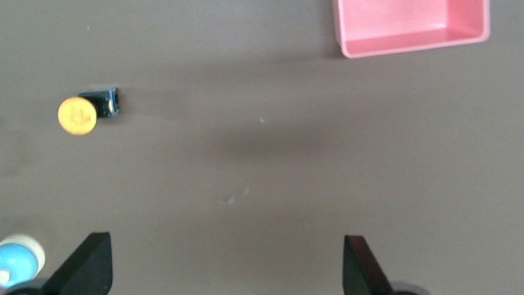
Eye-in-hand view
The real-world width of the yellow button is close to 3.8cm.
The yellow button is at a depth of 39.6cm.
